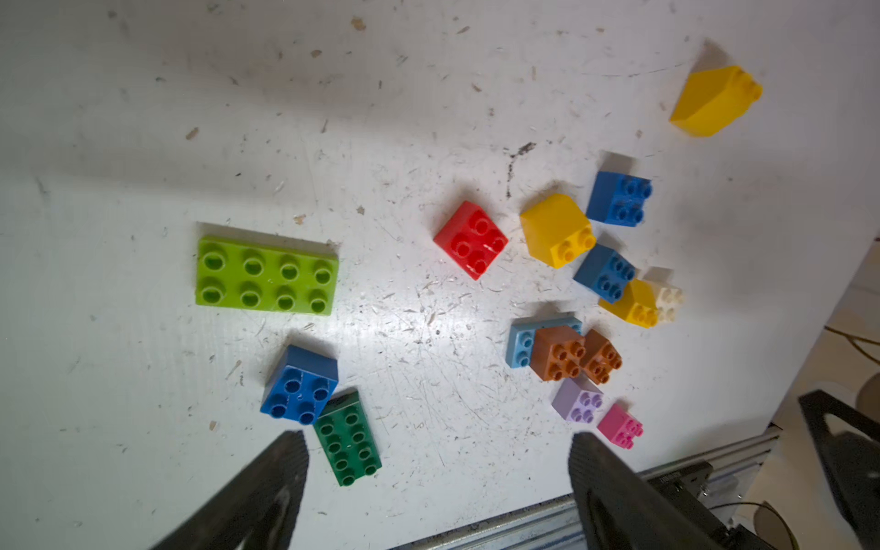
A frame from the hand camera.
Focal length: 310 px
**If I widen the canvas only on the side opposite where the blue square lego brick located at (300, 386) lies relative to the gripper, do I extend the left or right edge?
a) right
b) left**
a) right

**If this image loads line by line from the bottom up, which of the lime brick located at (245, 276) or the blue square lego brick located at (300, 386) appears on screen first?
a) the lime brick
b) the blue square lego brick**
b) the blue square lego brick

